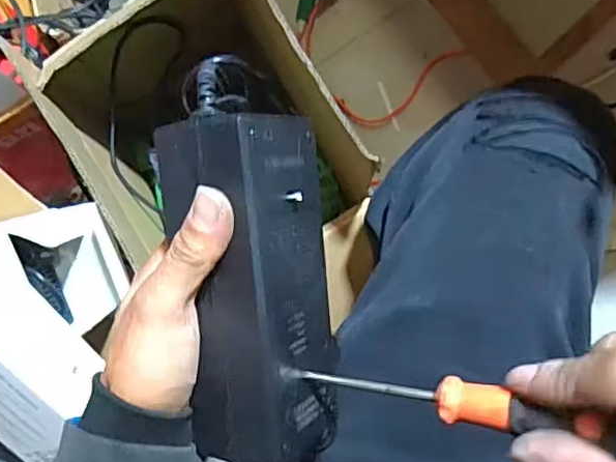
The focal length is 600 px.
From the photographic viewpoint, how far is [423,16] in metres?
0.900

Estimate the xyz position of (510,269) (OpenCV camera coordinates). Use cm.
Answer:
(13.5, 2.7, 41.3)

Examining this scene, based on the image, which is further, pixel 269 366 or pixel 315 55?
pixel 315 55

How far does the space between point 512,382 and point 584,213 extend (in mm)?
207

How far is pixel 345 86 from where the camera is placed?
90.9 cm

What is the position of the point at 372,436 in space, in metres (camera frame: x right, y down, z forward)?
(0.047, 0.153, 0.438)

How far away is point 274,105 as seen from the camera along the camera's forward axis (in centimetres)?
75.7

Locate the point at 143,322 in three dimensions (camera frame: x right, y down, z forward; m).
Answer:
(-0.079, 0.044, 0.277)

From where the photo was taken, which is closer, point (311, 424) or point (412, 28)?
point (311, 424)

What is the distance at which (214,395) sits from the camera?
30.0cm

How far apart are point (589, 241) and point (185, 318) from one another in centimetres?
29.4

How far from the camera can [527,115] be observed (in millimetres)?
428

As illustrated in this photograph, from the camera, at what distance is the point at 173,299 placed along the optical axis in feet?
0.907

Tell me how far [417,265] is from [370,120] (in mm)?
496

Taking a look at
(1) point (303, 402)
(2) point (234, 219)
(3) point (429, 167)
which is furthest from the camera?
(3) point (429, 167)

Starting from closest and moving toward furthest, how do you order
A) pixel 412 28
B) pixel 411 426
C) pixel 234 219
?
pixel 234 219, pixel 411 426, pixel 412 28

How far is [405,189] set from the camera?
1.650 ft

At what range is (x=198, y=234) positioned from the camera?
272 mm

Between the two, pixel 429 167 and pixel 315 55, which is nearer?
pixel 429 167

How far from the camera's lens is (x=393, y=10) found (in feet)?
2.964

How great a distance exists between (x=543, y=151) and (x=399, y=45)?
20.92 inches

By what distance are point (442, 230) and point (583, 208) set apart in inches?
3.59

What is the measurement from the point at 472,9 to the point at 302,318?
0.612 m
